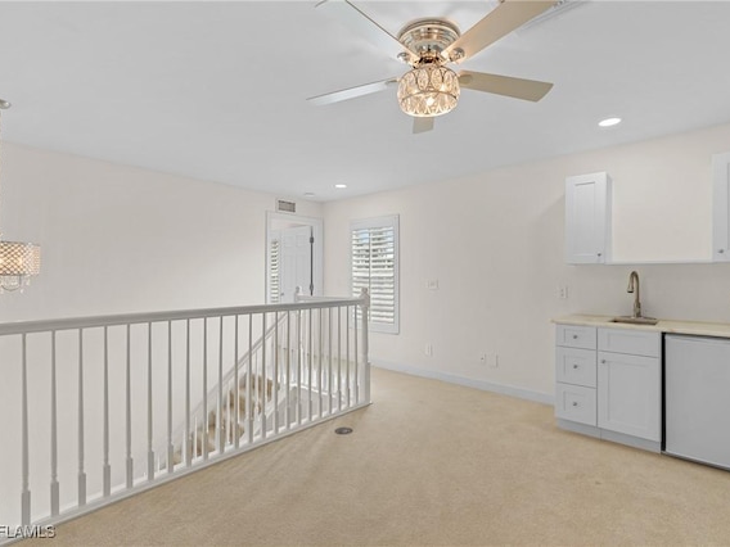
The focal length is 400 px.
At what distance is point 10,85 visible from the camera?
246cm

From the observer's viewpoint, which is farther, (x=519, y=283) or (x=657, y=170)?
(x=519, y=283)

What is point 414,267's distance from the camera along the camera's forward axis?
5.06m

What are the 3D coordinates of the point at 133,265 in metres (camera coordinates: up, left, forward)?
(0.09, 2.43, 4.25)

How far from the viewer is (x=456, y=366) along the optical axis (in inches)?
180

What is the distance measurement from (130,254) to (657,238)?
501 centimetres

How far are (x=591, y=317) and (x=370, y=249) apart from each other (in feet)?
9.81

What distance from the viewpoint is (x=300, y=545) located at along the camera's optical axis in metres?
1.87

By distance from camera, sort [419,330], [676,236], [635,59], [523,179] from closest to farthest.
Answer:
[635,59], [676,236], [523,179], [419,330]

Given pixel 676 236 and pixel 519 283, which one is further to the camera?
pixel 519 283

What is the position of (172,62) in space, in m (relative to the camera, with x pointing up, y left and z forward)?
(1.14, 1.03, 2.18)

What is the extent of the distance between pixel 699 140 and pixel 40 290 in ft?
18.7

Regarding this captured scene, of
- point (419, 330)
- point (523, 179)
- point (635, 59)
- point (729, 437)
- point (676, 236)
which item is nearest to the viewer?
point (635, 59)

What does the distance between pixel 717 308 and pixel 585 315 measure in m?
0.93

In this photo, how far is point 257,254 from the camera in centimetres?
537

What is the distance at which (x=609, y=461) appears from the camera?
2.66 meters

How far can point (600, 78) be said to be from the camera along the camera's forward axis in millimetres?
2272

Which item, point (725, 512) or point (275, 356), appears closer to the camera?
point (725, 512)

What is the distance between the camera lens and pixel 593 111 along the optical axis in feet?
8.91

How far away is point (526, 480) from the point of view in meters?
2.41

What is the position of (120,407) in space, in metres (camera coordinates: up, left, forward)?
(-1.34, 2.43, 4.02)

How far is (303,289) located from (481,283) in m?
2.96

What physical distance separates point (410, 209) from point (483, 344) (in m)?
1.92
